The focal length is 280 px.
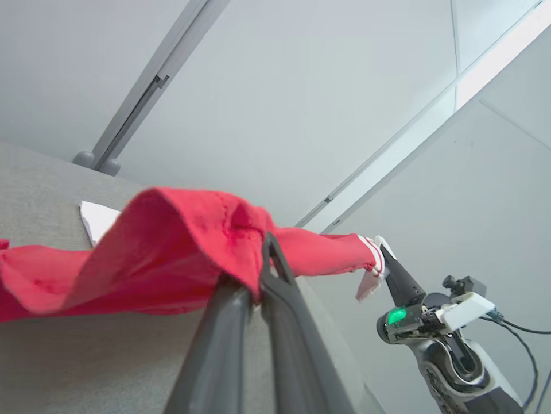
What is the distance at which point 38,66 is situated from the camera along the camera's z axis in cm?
46.6

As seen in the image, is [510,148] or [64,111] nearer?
[64,111]

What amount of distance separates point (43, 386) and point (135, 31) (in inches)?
22.17

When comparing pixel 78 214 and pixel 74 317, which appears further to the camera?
pixel 78 214

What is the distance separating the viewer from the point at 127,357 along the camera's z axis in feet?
0.834

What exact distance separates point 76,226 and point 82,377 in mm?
161

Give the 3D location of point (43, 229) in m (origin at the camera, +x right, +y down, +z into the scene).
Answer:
(-0.235, 0.023, 0.270)

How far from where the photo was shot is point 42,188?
0.305 metres

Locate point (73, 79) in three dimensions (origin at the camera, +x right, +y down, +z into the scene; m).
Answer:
(-0.392, -0.247, 0.510)

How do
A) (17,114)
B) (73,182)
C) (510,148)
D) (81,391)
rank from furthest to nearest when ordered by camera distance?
(510,148), (17,114), (73,182), (81,391)

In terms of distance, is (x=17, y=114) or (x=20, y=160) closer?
(x=20, y=160)

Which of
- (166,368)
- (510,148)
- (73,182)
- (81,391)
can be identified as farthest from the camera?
(510,148)

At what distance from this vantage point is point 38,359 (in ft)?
0.654

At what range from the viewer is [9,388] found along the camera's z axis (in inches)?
6.89

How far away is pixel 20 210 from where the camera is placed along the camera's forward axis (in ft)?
0.871

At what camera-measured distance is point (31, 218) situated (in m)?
0.267

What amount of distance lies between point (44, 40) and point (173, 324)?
0.523 meters

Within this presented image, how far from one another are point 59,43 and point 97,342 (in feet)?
1.689

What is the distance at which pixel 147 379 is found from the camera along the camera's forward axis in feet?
0.843

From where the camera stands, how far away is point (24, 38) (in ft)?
1.396

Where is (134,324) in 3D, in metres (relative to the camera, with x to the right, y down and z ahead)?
(-0.144, 0.120, 0.282)

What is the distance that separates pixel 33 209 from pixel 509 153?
4.246 ft

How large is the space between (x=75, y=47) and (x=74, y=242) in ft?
1.335
